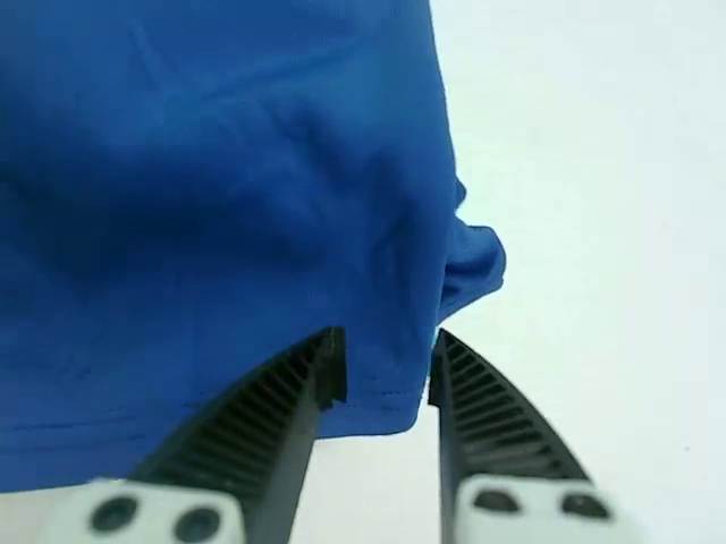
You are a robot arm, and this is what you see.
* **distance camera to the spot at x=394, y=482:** 22.6 cm
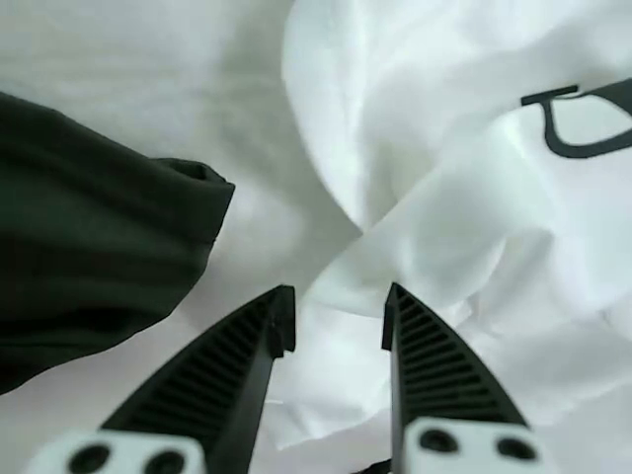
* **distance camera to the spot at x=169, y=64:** 11.8 cm
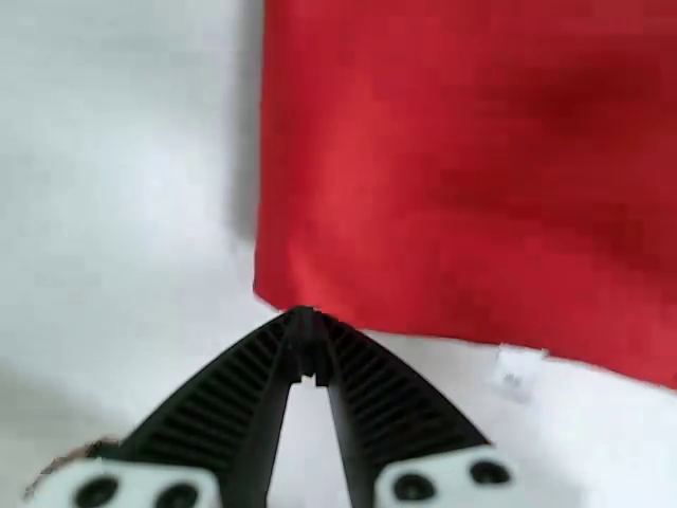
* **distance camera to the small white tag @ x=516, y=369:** 21.3 cm
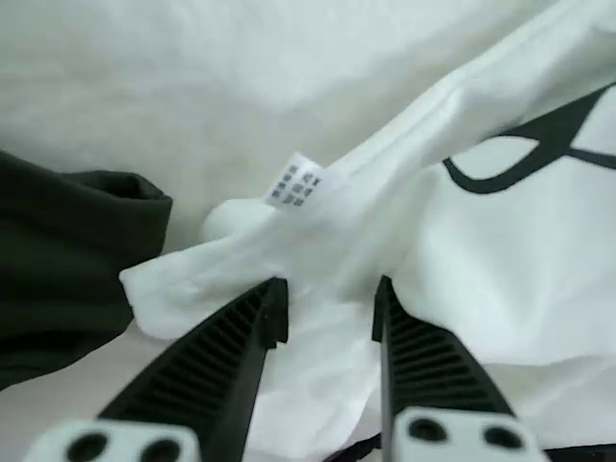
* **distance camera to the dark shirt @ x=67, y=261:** 11.8 cm
